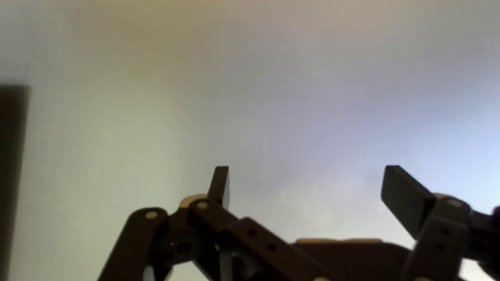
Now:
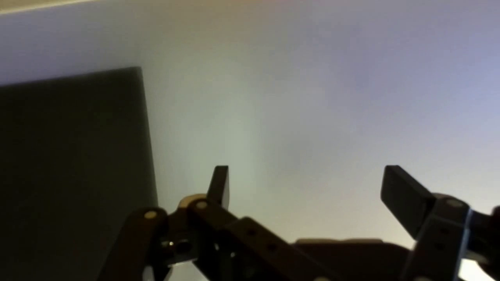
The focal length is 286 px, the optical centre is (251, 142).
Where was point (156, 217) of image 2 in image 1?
on the gripper
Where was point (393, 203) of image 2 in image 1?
on the gripper
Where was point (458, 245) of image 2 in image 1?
on the gripper
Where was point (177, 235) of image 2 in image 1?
on the gripper
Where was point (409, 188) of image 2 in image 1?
on the gripper
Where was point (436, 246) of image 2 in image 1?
on the gripper
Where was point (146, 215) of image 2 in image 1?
on the gripper
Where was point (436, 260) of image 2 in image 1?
on the gripper
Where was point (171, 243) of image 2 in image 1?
on the gripper
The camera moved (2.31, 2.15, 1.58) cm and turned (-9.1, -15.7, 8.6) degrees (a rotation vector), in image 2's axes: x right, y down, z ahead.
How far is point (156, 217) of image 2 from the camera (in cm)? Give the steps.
Match in image 1: it moves with the camera, so can't triangulate
Depth by eye ≈ 10.6 cm
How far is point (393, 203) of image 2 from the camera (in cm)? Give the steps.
Match in image 1: it moves with the camera, so can't triangulate
Depth by eye ≈ 15.0 cm
